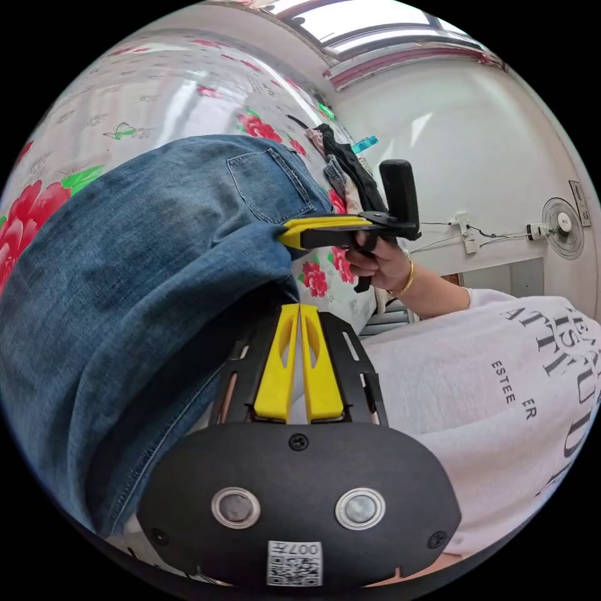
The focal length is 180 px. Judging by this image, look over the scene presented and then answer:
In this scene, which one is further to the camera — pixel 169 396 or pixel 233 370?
pixel 169 396

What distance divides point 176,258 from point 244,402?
0.565ft

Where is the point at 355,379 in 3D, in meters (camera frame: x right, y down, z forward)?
(0.024, 0.033, 0.073)

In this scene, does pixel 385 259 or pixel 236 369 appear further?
pixel 385 259

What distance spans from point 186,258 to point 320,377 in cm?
18.5

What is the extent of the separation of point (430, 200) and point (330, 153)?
49.25 inches

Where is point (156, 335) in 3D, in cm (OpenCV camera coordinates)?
(-11.9, 2.5, 11.4)

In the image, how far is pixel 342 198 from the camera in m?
0.646

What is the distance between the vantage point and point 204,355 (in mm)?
173

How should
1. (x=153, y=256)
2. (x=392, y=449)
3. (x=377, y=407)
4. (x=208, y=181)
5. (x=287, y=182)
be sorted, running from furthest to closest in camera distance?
(x=287, y=182) → (x=208, y=181) → (x=153, y=256) → (x=377, y=407) → (x=392, y=449)

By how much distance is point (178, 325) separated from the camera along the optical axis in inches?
5.12

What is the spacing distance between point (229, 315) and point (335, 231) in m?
0.151

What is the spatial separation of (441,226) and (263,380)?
1836mm

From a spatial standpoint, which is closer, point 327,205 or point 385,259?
point 385,259

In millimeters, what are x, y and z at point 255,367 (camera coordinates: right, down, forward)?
(-21, 28, 77)

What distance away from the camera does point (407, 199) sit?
7.15 inches

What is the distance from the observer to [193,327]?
0.461 feet

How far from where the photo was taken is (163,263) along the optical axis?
5.73 inches

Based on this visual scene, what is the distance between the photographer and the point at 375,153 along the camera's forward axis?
126.8 centimetres

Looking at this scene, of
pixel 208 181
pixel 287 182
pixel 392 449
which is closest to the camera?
pixel 392 449

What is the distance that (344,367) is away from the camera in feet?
0.258

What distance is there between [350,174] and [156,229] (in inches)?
29.66
